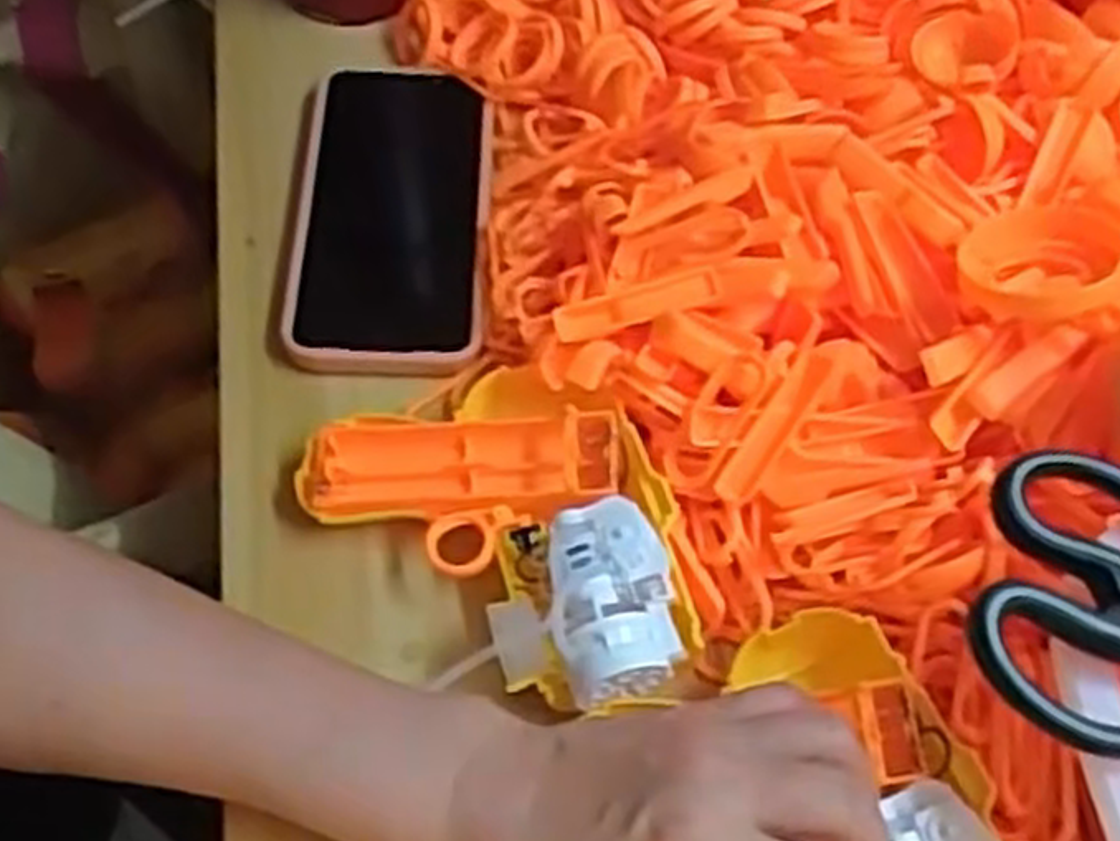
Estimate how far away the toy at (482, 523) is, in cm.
45.6
